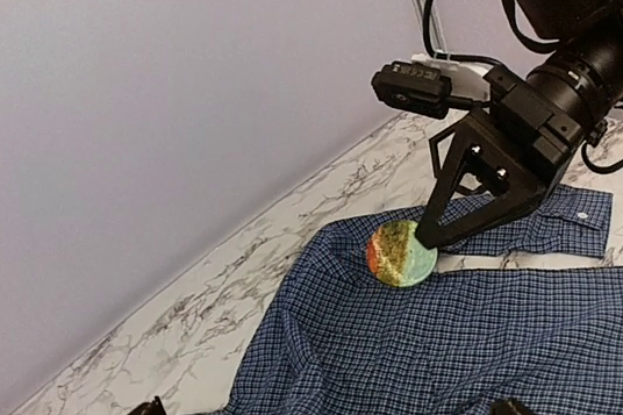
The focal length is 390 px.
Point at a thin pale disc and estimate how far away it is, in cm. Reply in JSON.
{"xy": [401, 262], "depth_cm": 22.7}
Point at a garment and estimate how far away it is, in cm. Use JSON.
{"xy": [367, 384], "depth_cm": 34.9}
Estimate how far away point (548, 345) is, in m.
0.29
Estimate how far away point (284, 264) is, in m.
0.54
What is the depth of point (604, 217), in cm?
38.4
